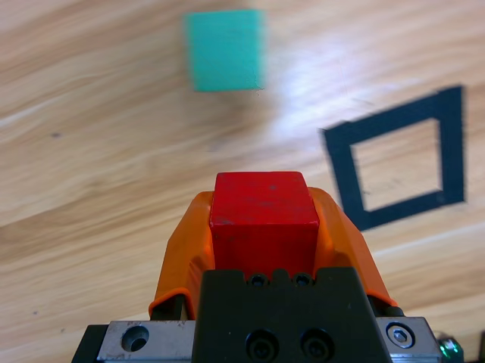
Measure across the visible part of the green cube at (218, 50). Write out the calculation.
Real size ≈ 4.1 cm
Opposite edges: (187, 52), (263, 49)
Apparent size = sqrt((263 - 187)^2 + (52 - 49)^2) = 76 px
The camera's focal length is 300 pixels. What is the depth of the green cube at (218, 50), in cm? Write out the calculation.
Depth = focal length * real size / apparent size = 300 * 4.1 / 76 = 16.2 cm
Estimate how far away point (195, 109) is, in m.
0.215
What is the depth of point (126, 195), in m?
0.247
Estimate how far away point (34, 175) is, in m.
0.238
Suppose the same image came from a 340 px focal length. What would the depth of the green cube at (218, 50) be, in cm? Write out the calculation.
Depth = focal length * real size / apparent size = 340 * 4.1 / 76 = 18.3 cm
